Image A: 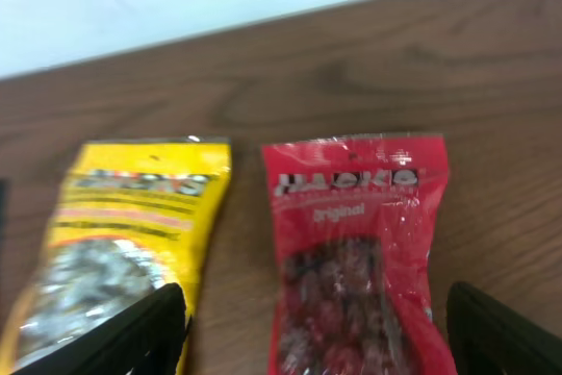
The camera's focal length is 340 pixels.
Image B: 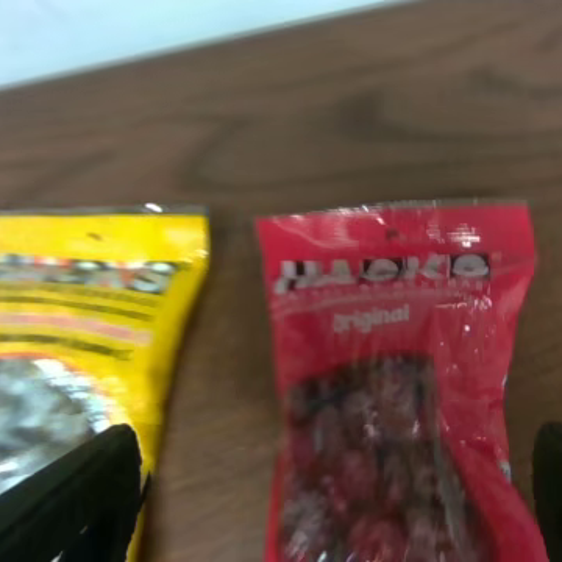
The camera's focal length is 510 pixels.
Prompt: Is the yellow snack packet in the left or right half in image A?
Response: left

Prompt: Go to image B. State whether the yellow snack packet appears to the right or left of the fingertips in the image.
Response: left

